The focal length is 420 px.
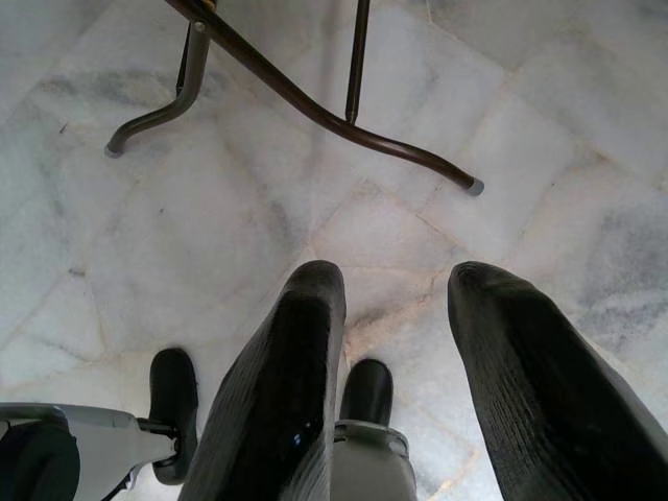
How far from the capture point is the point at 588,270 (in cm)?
65.4

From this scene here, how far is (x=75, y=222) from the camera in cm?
76.5

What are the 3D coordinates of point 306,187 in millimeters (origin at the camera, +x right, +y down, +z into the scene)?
(-48, -104, 726)

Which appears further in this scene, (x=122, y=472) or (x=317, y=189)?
(x=317, y=189)

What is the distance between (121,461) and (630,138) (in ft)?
2.806

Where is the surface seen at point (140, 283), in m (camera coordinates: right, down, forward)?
(-0.334, 0.062, 0.724)

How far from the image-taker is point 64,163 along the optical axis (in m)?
0.798

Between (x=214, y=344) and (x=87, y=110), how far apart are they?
1.762 feet

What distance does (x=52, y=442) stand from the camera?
32.8cm

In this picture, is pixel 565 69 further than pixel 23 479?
Yes

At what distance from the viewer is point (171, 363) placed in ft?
2.184

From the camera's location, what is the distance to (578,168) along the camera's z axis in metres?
0.685

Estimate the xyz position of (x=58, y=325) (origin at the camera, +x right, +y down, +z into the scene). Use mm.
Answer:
(-477, 134, 725)

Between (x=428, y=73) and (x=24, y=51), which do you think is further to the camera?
(x=24, y=51)

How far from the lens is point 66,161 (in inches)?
31.45

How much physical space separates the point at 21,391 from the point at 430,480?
684 mm

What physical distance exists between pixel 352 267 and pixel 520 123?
0.375 metres

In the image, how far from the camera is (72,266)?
2.449ft

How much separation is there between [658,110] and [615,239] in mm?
237

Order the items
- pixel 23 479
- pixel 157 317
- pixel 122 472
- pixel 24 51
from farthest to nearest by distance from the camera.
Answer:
pixel 24 51 > pixel 157 317 > pixel 122 472 > pixel 23 479

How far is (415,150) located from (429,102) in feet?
0.577

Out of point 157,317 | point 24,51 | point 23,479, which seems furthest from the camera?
point 24,51

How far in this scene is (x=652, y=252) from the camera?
0.649 metres
